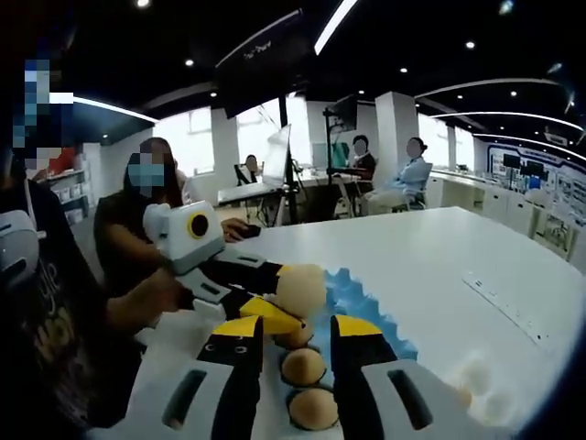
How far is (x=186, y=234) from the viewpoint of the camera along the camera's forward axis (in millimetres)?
174

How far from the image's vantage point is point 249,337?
7.5 centimetres

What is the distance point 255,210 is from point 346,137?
3.112 metres

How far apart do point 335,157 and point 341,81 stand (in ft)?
9.513

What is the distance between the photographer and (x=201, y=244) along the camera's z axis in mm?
191

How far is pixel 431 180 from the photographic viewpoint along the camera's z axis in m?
2.452

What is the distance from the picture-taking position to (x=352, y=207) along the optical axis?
7.544ft

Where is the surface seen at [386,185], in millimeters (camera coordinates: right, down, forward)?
(1016, -459, 1973)

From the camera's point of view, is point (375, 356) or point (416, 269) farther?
point (416, 269)

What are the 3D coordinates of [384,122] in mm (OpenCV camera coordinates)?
(1970, -2345, 3565)

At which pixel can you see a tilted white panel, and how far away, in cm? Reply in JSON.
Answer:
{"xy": [279, 151], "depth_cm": 74.9}

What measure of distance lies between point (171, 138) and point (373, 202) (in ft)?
15.307

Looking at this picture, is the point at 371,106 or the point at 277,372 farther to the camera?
the point at 371,106

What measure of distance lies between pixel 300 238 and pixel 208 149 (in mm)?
4411

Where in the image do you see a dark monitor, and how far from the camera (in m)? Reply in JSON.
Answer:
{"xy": [343, 110], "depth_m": 1.512}

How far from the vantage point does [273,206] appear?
2431 mm

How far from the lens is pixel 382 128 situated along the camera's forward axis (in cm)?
368.0

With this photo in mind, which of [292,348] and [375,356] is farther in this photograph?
[292,348]

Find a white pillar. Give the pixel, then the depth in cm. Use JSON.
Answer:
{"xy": [396, 133], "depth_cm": 331.5}

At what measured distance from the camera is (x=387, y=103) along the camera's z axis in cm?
324.9

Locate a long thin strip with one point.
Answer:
(505,310)
